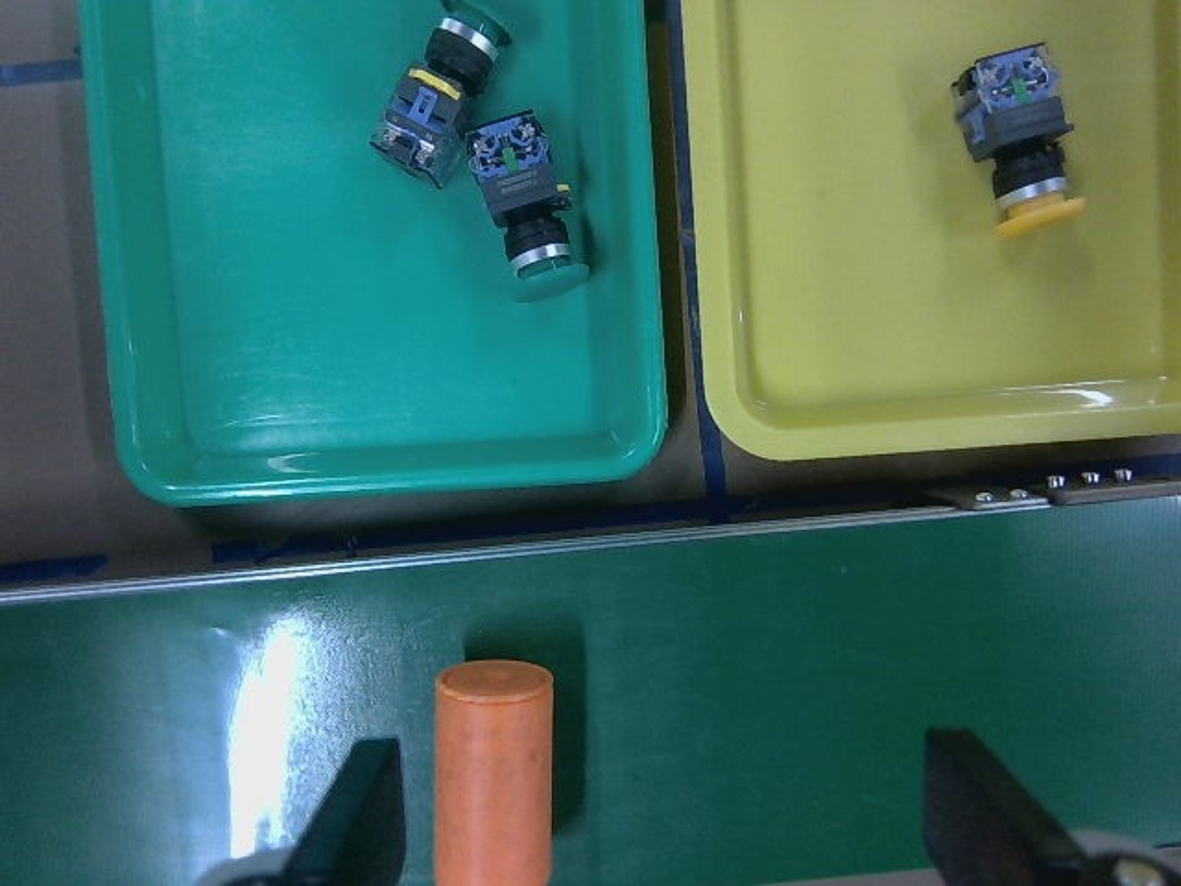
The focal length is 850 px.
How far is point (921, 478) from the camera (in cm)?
42.0
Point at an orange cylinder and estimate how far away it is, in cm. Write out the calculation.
Pixel: (493, 706)
Edges: (436, 773), (550, 773)
Size in pixels = 550 - 436 = 114 px
True size ≈ 4.4 cm
Distance = focal length * true size / size in pixels = 850 * 4.4 / 114 = 32.8 cm
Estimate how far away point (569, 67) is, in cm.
39.9
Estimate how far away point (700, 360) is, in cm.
41.2
